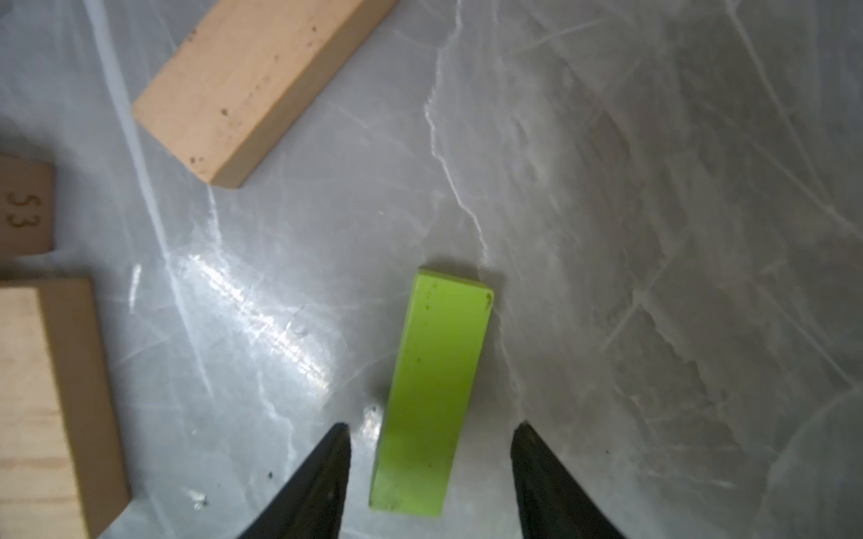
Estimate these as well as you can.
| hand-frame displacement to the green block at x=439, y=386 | Right 0.003 m, up 0.014 m, forward 0.007 m |
